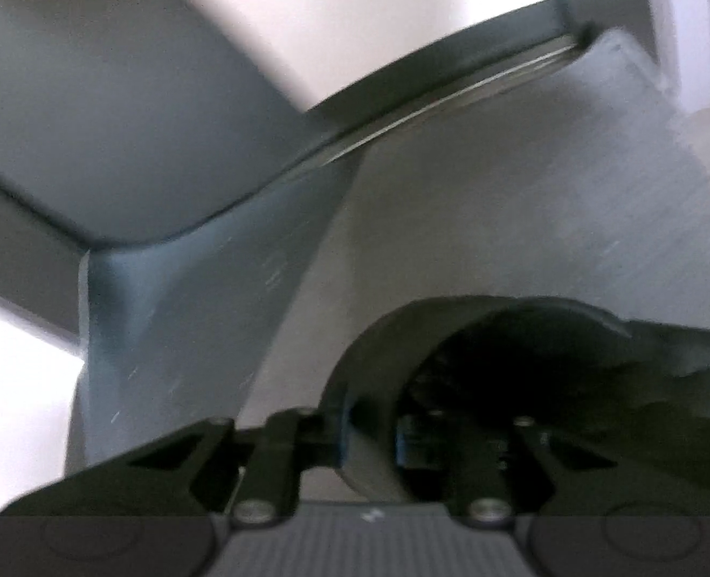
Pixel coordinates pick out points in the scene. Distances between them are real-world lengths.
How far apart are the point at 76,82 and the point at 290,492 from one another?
67.3 cm

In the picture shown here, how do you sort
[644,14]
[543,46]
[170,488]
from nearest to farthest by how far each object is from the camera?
[170,488] < [644,14] < [543,46]

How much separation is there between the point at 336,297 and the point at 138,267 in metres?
0.495

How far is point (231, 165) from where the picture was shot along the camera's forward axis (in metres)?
0.621

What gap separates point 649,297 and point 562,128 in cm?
17.7

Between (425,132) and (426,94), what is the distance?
0.074m

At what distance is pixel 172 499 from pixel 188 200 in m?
0.700

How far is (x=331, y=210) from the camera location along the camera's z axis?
429 mm

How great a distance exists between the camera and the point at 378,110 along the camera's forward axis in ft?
1.556

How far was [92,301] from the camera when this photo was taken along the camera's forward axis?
653mm

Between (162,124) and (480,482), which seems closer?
(480,482)

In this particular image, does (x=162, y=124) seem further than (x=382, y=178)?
Yes

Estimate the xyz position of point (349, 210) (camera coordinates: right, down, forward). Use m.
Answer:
(-0.006, -0.081, 0.412)

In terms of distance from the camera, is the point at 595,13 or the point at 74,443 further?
the point at 74,443

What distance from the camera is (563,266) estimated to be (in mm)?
259

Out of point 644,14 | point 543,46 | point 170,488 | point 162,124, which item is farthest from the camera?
point 162,124

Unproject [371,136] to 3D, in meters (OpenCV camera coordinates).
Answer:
(0.017, -0.179, 0.453)

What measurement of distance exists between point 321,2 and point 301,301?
0.269m

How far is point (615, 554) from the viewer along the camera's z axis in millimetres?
42

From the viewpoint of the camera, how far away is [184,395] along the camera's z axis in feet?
1.440

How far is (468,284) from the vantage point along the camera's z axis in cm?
29.7

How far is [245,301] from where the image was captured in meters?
0.445

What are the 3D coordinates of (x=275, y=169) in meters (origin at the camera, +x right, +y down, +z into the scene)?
(-0.113, -0.166, 0.544)
